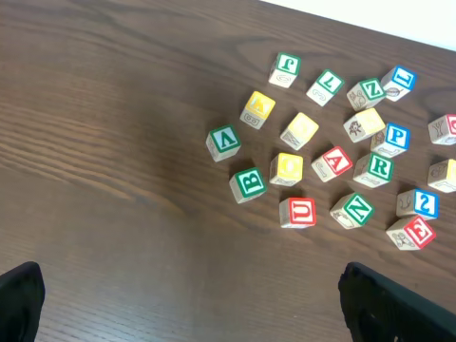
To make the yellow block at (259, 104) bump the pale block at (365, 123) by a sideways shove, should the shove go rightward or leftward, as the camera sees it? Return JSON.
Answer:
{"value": "rightward"}
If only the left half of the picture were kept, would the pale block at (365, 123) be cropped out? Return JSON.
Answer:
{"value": "yes"}
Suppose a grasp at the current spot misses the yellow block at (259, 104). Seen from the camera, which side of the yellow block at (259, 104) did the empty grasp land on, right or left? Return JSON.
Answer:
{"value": "left"}
